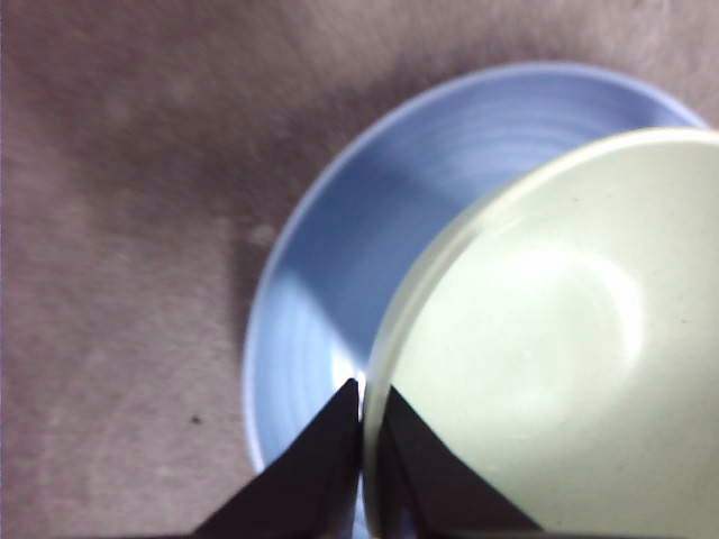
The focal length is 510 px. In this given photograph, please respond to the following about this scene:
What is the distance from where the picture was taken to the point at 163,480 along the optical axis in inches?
7.14

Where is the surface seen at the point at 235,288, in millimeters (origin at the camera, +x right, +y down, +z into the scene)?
(-46, 6, 177)

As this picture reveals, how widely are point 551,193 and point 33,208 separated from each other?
0.510ft

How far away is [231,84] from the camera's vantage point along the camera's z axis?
0.549 feet

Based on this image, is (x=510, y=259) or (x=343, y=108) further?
(x=343, y=108)

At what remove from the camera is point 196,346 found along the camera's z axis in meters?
0.177

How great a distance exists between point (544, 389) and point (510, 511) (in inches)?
4.06

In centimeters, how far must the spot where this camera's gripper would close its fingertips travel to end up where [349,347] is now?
5.7

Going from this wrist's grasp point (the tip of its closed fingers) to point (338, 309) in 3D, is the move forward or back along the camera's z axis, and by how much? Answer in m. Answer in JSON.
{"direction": "forward", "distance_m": 0.052}

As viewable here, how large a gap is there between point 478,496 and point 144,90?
0.153 meters

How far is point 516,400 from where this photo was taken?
0.164 meters

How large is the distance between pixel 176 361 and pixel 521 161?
139 mm

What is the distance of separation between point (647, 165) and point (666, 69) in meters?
0.100

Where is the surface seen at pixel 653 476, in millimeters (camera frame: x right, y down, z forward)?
(89, 64, 160)

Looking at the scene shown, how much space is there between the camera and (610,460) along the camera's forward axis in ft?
0.537

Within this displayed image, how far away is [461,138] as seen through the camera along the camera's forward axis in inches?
6.70

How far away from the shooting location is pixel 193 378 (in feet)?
0.586

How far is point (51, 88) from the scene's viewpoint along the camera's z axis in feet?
0.517

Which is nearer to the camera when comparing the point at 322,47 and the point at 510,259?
the point at 510,259

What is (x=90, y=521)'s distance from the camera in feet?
0.585

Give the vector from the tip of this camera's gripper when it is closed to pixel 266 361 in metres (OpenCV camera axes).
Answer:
(-0.033, -0.001, 0.040)

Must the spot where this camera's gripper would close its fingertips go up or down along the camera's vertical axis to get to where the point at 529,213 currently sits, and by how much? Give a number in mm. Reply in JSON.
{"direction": "up", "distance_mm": 45}

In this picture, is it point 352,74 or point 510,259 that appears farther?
point 352,74

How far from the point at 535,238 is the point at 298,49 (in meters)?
0.098

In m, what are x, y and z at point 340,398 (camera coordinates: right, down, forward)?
(-0.006, 0.027, 0.109)
